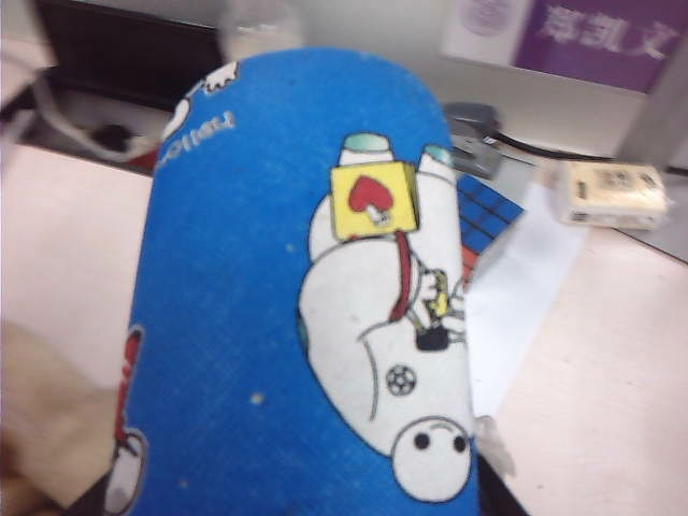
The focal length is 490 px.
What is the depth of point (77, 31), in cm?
51.2
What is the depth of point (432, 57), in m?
0.453
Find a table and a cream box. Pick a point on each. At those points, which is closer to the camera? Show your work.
Table: pixel (602, 367), depth: about 36.7 cm
Cream box: pixel (607, 194), depth: about 42.5 cm
Compare the depths: 36.7 < 42.5
Answer: table
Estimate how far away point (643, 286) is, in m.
0.408
